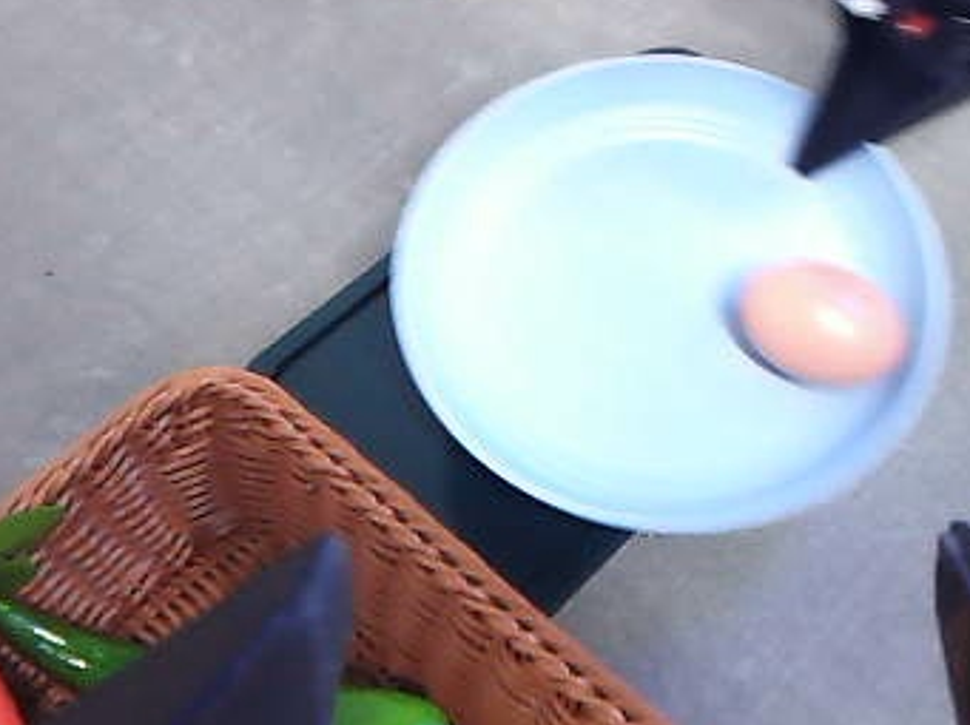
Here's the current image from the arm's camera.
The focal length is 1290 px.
1. Looking at the egg, how wide is it? Tell me briefly.
The egg has a width of 6.5 centimeters.
2. what is distance of the egg to the camera
Tell me briefly.
The egg lies at roughly 49.8 centimeters from the camera.
